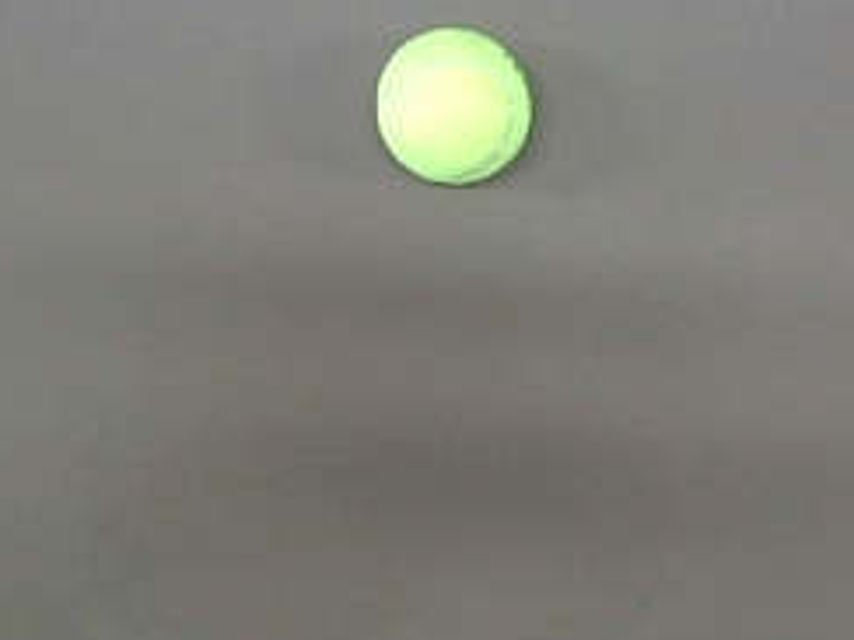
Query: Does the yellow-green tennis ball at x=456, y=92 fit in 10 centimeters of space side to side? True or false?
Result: True.
